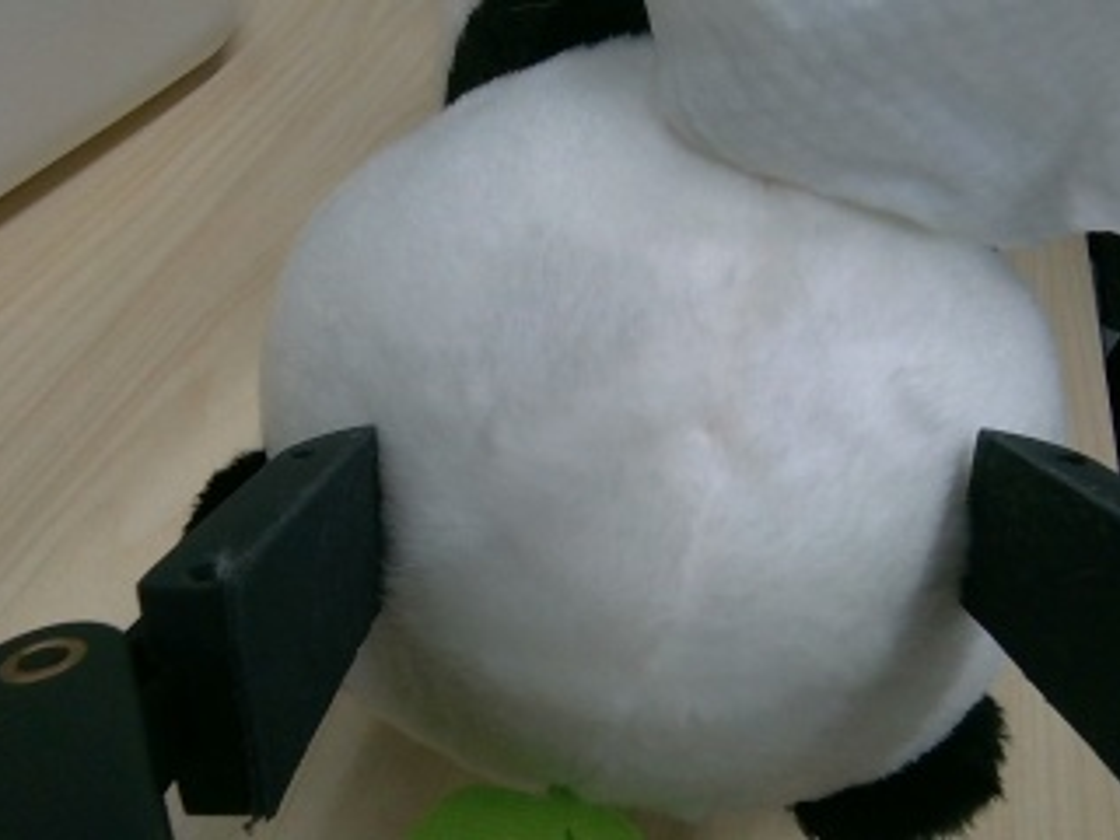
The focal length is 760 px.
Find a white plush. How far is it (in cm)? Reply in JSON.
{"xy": [673, 362], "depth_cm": 8.1}
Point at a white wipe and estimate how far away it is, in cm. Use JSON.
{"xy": [1020, 120], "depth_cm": 9.9}
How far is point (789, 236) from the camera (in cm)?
8.8
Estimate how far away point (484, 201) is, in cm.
8.8
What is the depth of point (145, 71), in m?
0.234
